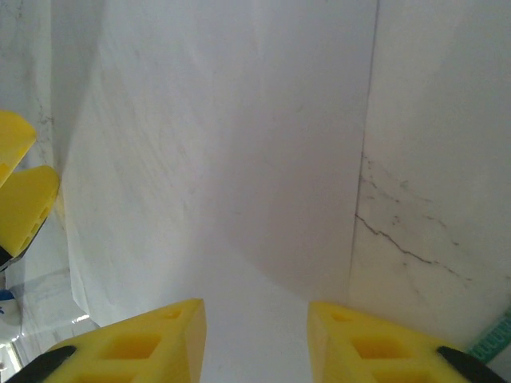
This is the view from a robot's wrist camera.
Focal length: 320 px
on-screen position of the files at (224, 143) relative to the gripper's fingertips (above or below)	above
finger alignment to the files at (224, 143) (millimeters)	12 left, 42 up
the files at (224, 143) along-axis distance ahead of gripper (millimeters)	38
